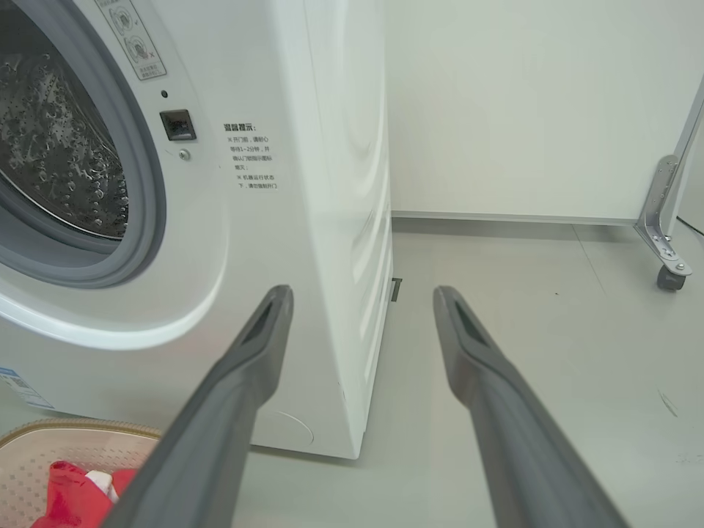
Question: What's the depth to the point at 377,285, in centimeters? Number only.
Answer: 58.3

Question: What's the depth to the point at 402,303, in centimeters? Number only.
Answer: 78.3

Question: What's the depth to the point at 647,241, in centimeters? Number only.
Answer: 81.8

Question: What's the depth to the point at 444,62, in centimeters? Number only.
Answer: 74.4

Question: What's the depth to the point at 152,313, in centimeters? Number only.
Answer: 39.3

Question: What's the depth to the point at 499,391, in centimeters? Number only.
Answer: 7.3

